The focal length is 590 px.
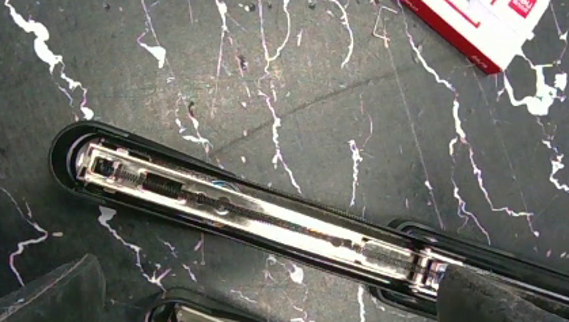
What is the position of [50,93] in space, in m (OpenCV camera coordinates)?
(-0.088, -0.025, 0.221)

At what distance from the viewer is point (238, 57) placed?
0.237 m

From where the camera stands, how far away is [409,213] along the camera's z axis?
25.4 centimetres

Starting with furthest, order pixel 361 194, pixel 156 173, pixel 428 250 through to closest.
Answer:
pixel 361 194 > pixel 428 250 > pixel 156 173

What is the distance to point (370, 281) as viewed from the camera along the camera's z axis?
228mm

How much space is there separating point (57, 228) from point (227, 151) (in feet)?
0.236

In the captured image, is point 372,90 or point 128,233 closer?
point 128,233

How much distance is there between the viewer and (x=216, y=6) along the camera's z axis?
0.234 metres

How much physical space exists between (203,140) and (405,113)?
8.6 cm

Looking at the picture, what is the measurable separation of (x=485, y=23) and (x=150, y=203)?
0.509 ft

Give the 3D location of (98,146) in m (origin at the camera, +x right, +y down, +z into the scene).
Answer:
(-0.063, -0.005, 0.198)

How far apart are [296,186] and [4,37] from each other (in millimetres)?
124

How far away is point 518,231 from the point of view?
26.5 cm

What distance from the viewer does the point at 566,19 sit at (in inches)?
10.61

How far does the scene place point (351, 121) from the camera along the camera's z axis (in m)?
0.247

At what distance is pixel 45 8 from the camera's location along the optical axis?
8.68 inches

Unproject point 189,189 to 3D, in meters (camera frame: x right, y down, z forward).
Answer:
(-0.034, 0.010, 0.207)

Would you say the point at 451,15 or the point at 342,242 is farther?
the point at 451,15

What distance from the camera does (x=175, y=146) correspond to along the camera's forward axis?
0.759 feet

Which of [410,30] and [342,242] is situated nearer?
[342,242]

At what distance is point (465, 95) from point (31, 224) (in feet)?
0.611

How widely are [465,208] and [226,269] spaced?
108mm

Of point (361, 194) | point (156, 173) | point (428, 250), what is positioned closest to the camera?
point (156, 173)
